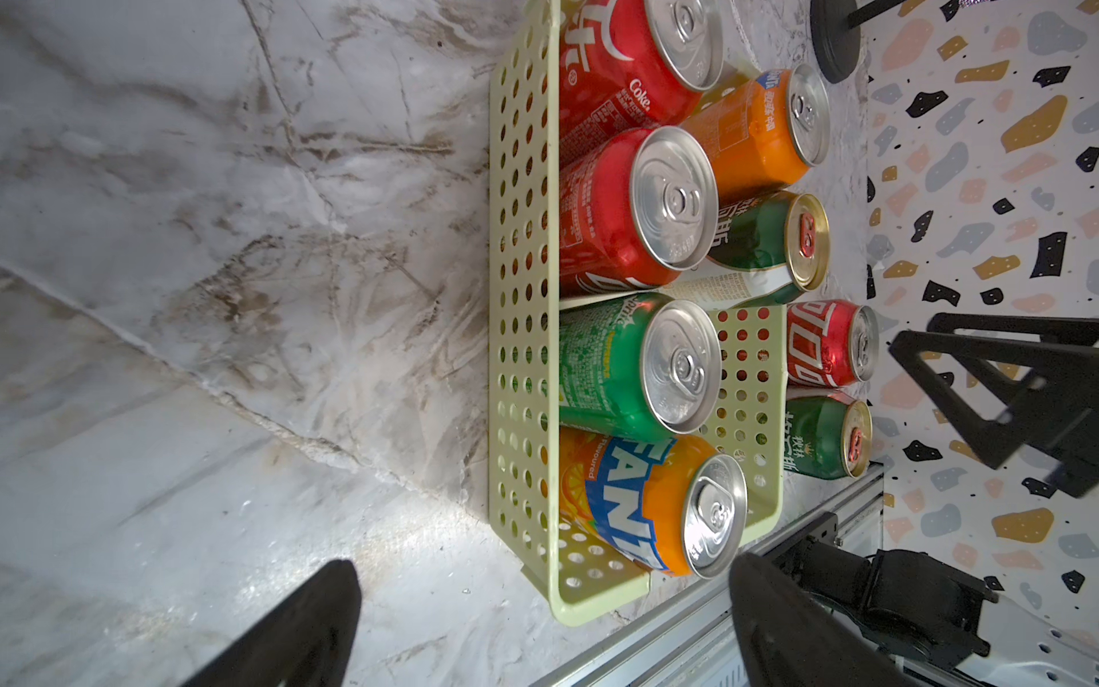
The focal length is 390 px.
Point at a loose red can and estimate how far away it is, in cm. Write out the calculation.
Location: (830, 343)
Opposite edges: (831, 300), (833, 387)
Size in pixels = √((833 − 831)² + (387 − 300)²) = 87 px
True size ≈ 6.2 cm
Depth = focal length × true size / size in pixels = 390 × 6.2 / 87 = 27.8 cm
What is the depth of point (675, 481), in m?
0.172
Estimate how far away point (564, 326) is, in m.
0.195
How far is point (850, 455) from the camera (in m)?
0.284
